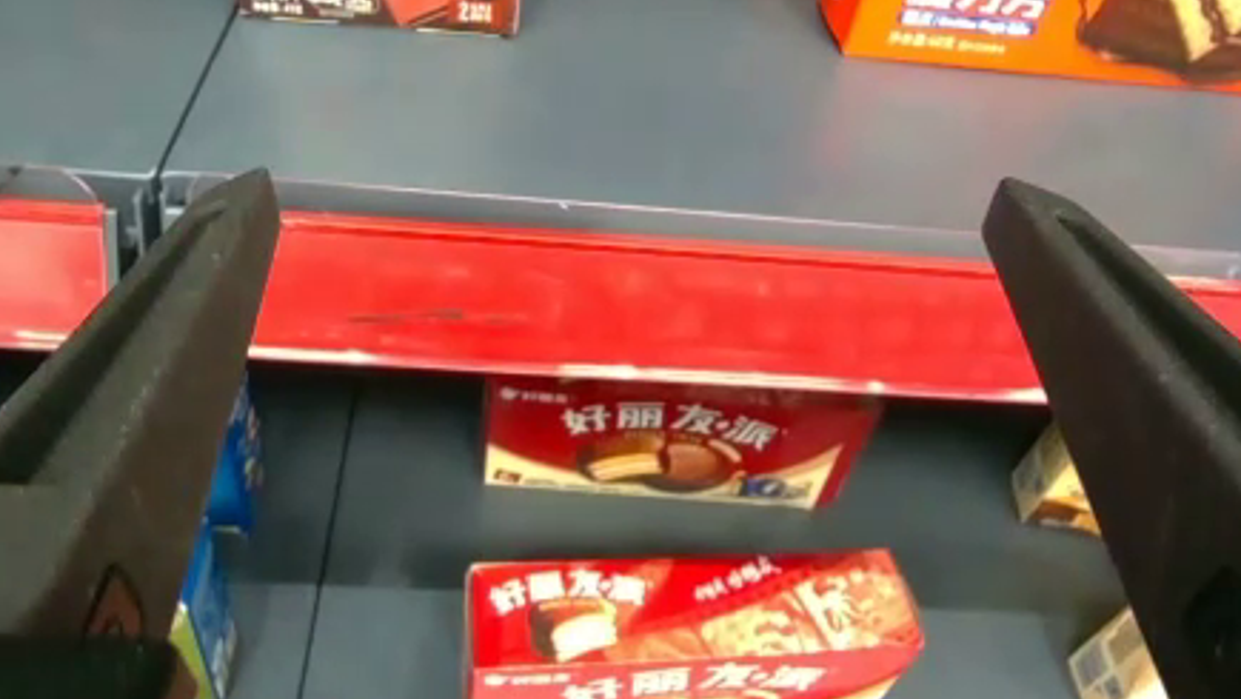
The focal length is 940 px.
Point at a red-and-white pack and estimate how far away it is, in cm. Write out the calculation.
Position in the image: (751, 643)
Edges: (469, 639), (922, 639)
Apparent span = 922 - 469 = 453 px
Physical span ~ 23.6 cm
Distance = focal length * physical span / apparent span = 940 * 23.6 / 453 = 49.0 cm
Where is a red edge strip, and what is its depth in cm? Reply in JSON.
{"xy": [400, 292], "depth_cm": 25.3}
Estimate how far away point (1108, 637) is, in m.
0.579
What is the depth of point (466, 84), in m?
0.288
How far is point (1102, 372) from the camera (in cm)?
9.8
